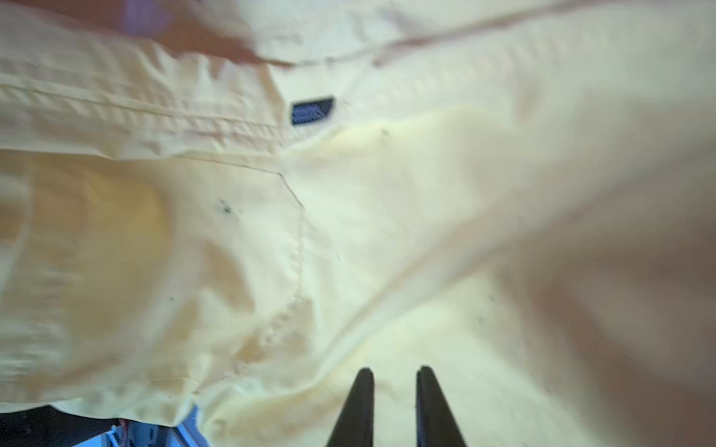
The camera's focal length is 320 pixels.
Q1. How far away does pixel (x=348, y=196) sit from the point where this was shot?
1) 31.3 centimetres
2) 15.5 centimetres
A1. 2) 15.5 centimetres

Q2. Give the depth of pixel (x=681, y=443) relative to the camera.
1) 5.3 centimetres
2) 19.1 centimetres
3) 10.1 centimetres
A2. 3) 10.1 centimetres

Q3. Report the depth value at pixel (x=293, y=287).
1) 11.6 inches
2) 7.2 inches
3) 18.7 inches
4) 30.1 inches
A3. 2) 7.2 inches

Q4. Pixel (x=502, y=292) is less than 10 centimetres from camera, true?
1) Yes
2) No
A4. 2) No

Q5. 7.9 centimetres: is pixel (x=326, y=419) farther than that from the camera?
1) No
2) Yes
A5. 2) Yes

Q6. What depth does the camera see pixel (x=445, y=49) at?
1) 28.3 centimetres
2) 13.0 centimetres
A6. 2) 13.0 centimetres

